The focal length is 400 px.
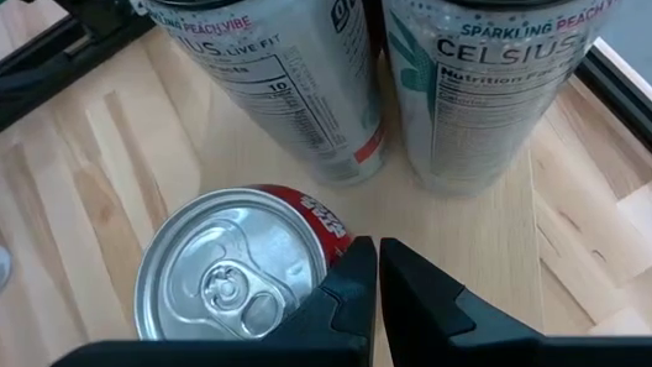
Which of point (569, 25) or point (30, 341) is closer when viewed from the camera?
point (569, 25)

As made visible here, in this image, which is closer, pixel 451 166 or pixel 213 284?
pixel 213 284

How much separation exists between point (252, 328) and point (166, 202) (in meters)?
0.351

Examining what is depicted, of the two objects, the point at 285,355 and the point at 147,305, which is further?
the point at 147,305

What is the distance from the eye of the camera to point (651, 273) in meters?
0.307

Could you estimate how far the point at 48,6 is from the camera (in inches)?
21.66

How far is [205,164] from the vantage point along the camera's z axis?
26.1cm

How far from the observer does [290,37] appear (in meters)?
0.102

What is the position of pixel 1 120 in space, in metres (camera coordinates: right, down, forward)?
(-0.394, -0.077, 0.506)

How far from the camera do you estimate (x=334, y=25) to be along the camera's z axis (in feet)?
0.358

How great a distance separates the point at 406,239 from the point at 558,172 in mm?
209

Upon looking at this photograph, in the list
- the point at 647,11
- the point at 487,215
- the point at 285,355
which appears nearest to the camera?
the point at 285,355

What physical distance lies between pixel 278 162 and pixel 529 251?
150 mm

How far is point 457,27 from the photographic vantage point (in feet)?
0.263

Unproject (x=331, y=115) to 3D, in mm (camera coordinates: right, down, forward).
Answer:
(2, -25, 147)

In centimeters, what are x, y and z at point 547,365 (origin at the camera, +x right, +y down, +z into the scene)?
(1.9, 1.6, 3.3)

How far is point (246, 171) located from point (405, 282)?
0.189m

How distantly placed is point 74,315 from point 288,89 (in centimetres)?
42.1

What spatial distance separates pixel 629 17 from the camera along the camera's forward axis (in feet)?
4.029

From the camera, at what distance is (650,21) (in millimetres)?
1208

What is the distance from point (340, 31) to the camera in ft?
0.373

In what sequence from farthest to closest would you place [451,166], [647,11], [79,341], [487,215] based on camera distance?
1. [647,11]
2. [79,341]
3. [487,215]
4. [451,166]

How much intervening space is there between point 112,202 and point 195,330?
0.386 m
